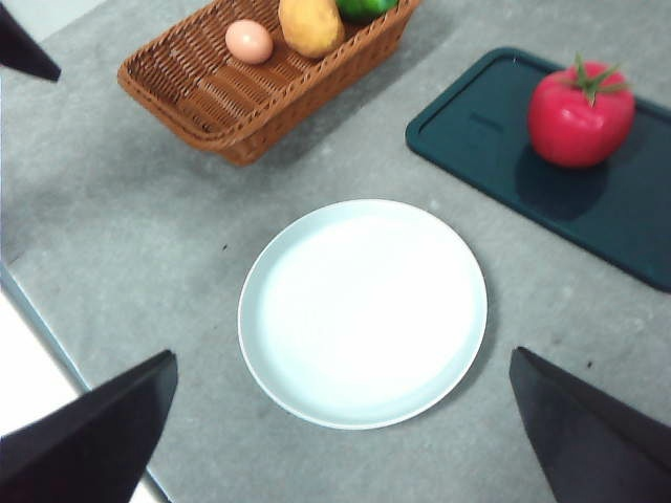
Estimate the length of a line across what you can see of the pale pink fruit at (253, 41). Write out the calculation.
Physical size: about 5.2 cm
Endpoints: (225, 41), (274, 41)
Size in the image = 274 - 225 = 49 px
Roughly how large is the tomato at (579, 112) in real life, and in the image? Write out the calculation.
Physical size: about 7.7 cm
Endpoints: (563, 71), (599, 162)
Size in the image = sqrt((599 - 563)^2 + (162 - 71)^2) = 98 px
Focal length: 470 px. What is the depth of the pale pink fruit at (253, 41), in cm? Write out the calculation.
Distance from the camera = focal length * physical size / size in the image = 470 * 5.2 / 49 = 49.9 cm
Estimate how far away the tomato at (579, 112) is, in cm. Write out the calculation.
Distance from the camera = focal length * physical size / size in the image = 470 * 7.7 / 98 = 36.9 cm
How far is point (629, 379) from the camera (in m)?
0.310
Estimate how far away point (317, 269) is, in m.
0.389
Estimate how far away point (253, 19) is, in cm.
53.7
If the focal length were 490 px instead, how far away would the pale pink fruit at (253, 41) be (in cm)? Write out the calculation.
Distance from the camera = focal length * physical size / size in the image = 490 * 5.2 / 49 = 52.0 cm
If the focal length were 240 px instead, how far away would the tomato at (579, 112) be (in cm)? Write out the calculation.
Distance from the camera = focal length * physical size / size in the image = 240 * 7.7 / 98 = 18.9 cm
